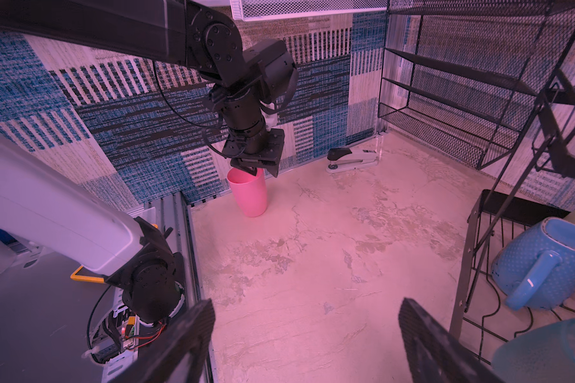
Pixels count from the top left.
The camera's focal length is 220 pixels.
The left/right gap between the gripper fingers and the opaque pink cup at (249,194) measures 5 in to the left.
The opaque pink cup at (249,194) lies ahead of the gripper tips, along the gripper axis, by 14 in.
